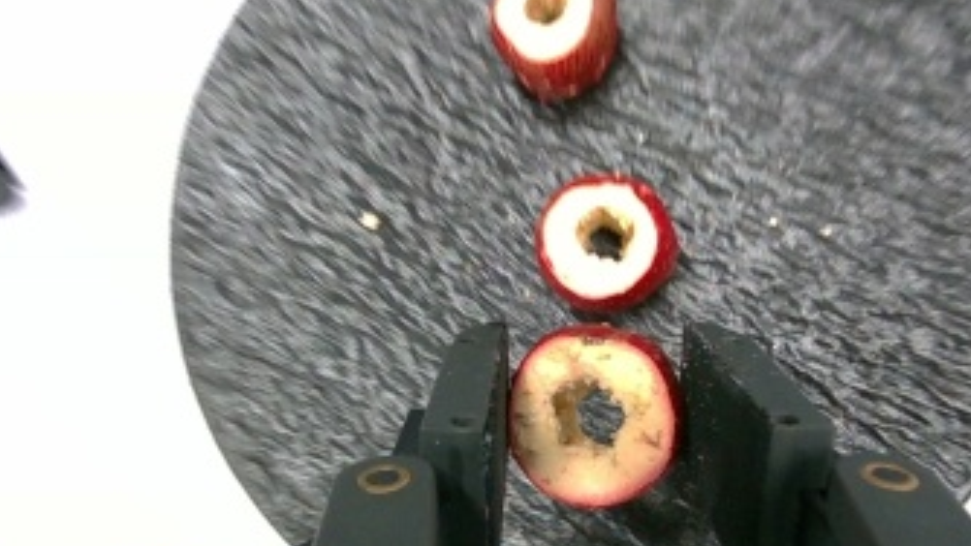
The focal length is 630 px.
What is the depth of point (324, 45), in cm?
17.0
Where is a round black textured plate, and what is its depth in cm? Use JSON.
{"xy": [838, 117], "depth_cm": 14.0}
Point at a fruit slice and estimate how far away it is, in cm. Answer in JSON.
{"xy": [594, 457], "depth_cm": 8.2}
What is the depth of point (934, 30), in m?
0.132
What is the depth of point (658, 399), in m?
0.080
